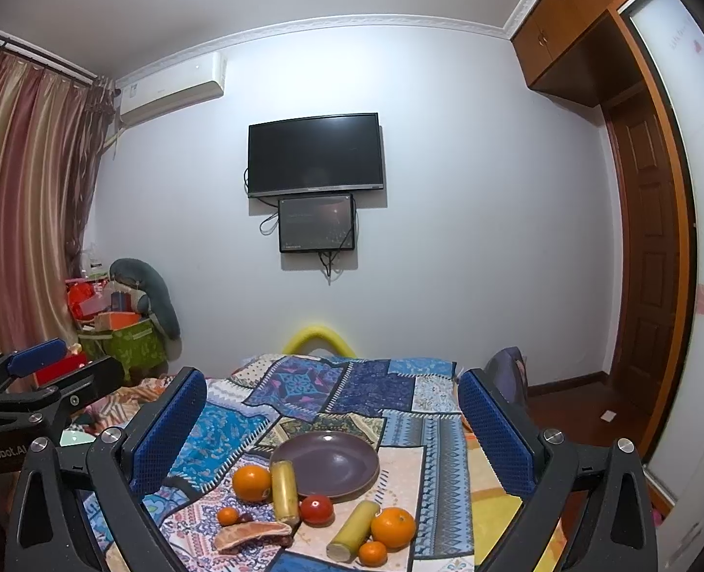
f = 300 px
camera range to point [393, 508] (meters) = 0.33
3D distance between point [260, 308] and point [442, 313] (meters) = 1.02
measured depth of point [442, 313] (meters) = 1.61
